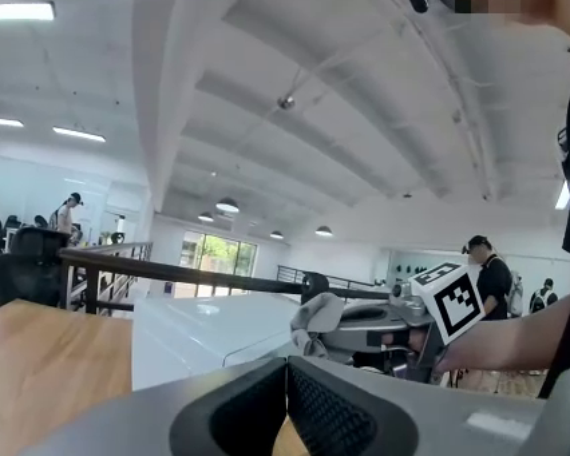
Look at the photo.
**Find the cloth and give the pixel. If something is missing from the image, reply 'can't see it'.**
(317,312)

